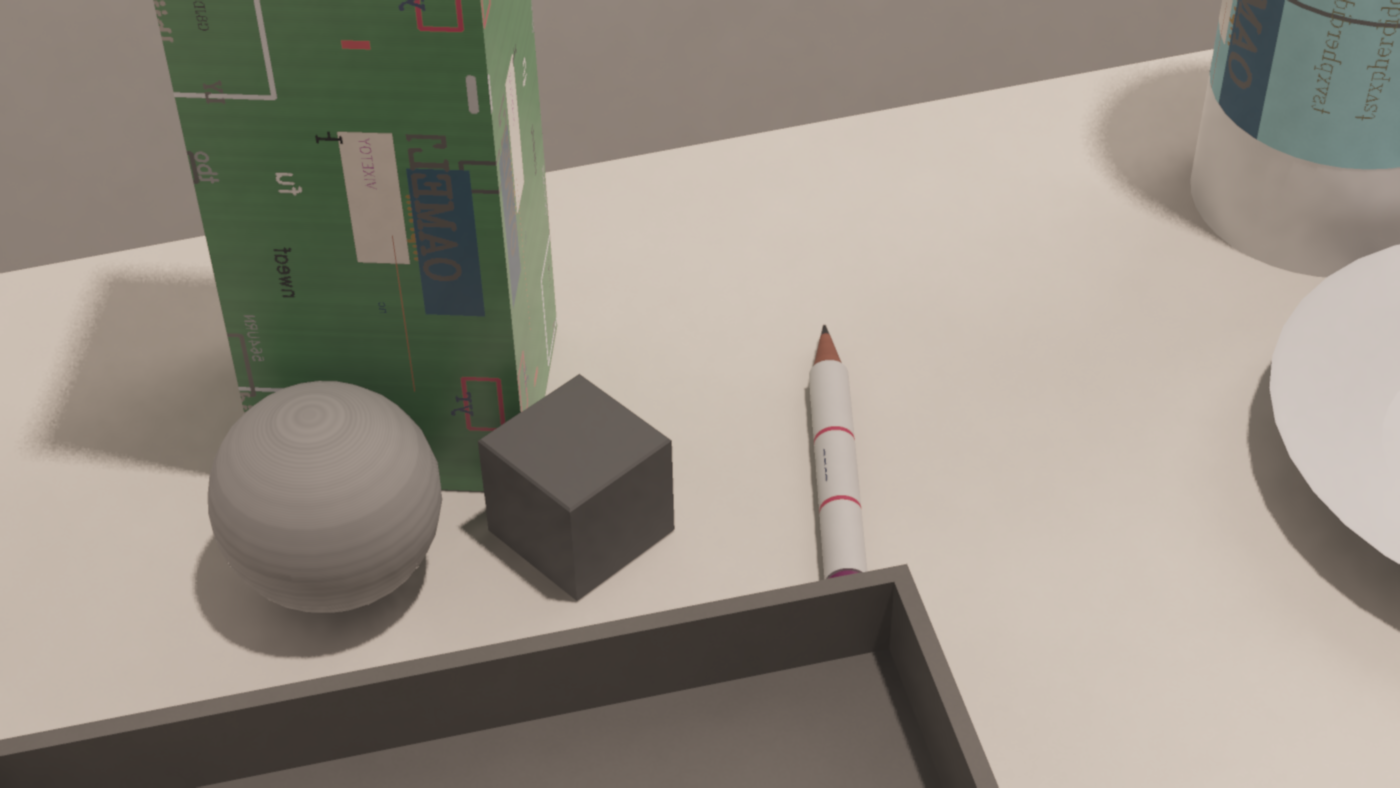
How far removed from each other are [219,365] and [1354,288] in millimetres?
315

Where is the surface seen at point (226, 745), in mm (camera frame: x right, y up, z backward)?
(-108, -80, -509)

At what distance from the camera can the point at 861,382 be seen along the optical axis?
2.017 feet

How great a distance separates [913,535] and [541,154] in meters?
0.139

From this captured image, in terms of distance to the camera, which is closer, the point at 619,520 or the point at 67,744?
the point at 67,744

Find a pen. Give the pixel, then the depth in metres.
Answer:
[836,463], 0.578 metres

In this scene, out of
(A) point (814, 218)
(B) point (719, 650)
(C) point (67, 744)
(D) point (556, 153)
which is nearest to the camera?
(C) point (67, 744)

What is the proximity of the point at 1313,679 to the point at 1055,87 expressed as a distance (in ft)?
0.792

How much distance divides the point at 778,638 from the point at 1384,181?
0.225 metres

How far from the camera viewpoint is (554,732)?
52.7 cm

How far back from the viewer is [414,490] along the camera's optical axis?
0.532 metres

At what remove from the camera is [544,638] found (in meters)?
0.515

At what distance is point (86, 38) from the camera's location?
2.899 ft

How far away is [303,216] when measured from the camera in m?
0.524

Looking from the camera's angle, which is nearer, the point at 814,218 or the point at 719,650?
the point at 719,650

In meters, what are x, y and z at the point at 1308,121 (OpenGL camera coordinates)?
(0.166, 0.075, -0.610)

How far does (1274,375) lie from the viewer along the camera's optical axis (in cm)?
58.5

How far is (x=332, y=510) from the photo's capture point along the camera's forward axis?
1.705 ft
